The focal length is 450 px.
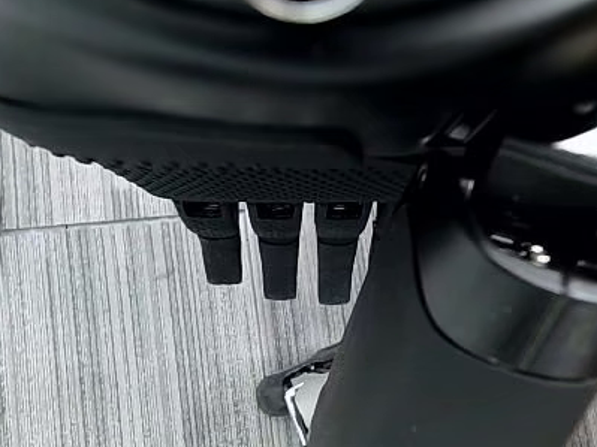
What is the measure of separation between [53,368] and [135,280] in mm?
144

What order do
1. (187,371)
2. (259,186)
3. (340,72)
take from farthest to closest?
(187,371) → (259,186) → (340,72)

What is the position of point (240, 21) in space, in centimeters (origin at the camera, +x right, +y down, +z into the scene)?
(-0.5, -1.9, 4.7)

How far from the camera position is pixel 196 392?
0.556 metres

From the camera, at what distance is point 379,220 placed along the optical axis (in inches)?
3.64

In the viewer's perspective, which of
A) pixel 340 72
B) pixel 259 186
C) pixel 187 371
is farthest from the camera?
pixel 187 371

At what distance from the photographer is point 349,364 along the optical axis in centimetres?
7.2

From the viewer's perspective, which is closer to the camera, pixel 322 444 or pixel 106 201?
pixel 322 444

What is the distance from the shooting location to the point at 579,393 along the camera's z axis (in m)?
0.054

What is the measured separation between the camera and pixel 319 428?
0.274 ft

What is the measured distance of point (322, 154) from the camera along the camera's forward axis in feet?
0.196

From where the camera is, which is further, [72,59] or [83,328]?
[83,328]

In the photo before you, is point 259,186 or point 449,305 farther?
point 259,186

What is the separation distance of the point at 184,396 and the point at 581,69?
582 millimetres

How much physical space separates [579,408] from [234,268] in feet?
0.404

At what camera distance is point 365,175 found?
0.067m

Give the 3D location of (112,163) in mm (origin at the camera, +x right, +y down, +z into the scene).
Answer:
(-27, -8, 69)

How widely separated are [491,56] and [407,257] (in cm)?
2.5

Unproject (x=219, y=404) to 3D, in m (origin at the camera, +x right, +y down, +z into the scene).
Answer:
(-0.100, 0.226, 0.553)

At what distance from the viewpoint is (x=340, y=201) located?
0.085 meters

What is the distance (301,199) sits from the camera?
0.088 m

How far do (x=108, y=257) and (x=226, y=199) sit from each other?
0.557 meters

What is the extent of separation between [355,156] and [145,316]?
57.2 centimetres
